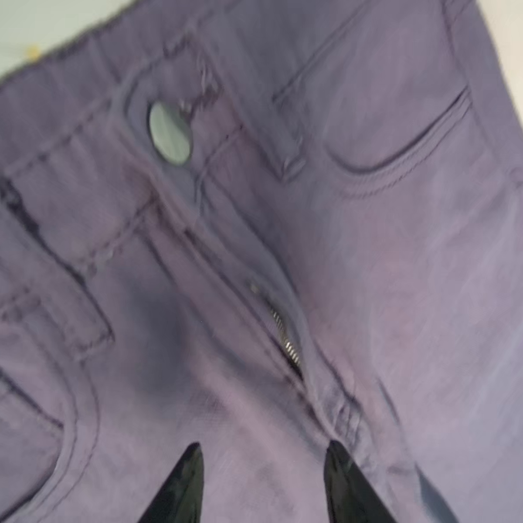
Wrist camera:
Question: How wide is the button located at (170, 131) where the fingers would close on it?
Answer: Best guess: 0.6 in.

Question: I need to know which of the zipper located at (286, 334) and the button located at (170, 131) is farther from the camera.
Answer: The zipper is the farther one.

